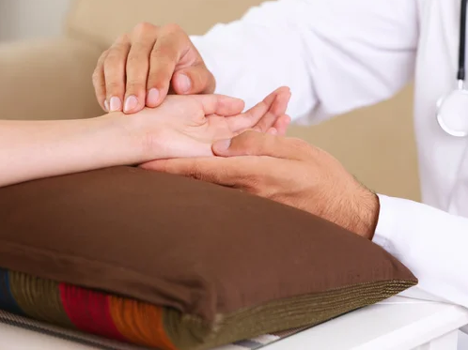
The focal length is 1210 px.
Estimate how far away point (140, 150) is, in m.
0.930
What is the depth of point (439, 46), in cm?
121.0
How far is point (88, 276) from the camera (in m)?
0.755
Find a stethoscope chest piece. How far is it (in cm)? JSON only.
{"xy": [458, 113], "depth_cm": 114.5}
